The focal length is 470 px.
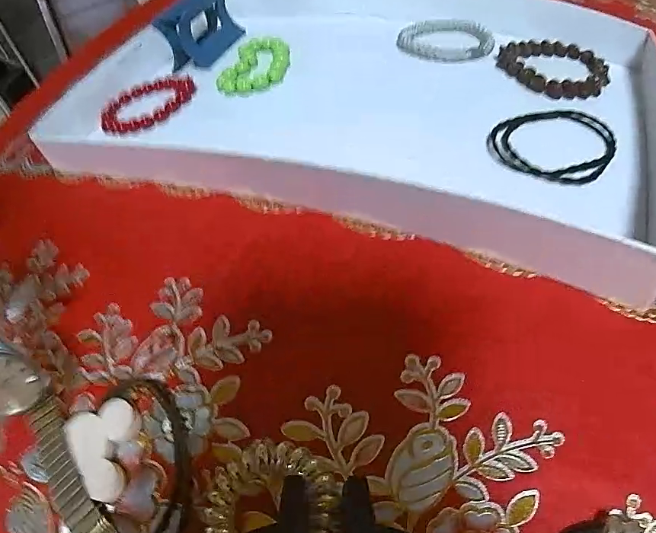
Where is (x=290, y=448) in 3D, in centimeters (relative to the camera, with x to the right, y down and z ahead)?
(-1.2, 5.6, 13.7)

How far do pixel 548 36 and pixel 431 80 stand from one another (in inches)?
4.09

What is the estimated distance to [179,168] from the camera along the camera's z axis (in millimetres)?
210

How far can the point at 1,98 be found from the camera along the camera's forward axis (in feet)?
5.875

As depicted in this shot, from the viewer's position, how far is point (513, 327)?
15.0cm

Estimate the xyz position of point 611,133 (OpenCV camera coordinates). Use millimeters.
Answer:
(137, -73, 196)

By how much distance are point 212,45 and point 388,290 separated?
24.3 cm

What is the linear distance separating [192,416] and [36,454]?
73 mm

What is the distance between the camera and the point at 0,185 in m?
0.289

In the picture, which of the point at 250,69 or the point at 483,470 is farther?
the point at 250,69

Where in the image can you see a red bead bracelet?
(148, 104)

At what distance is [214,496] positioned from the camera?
13.1cm

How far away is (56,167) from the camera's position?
0.267 metres

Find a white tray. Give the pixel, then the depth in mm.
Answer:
[310,175], 175 mm

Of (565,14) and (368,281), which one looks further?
(565,14)

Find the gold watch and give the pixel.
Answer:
(1,377)

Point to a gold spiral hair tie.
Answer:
[234,495]

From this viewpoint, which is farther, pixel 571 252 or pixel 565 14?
pixel 565 14

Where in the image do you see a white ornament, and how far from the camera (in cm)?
(104, 449), 14.1 cm

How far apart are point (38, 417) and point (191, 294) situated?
0.078 metres

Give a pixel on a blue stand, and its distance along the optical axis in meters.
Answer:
[196, 32], 0.310 meters

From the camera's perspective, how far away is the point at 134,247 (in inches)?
8.13

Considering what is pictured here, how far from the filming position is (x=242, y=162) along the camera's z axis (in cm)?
18.6
